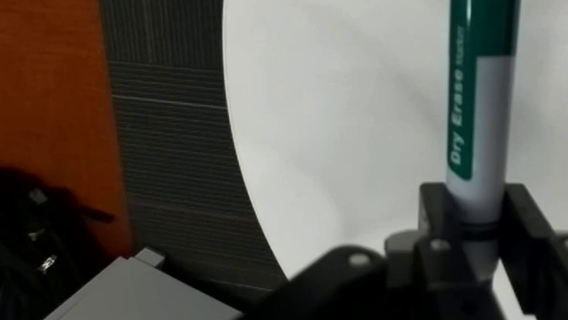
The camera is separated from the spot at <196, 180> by 1.33 m.
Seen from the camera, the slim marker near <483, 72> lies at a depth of 0.14 m.
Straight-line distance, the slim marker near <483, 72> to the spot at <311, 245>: 0.26 m.
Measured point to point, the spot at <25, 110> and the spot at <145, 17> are 0.42 m apart.
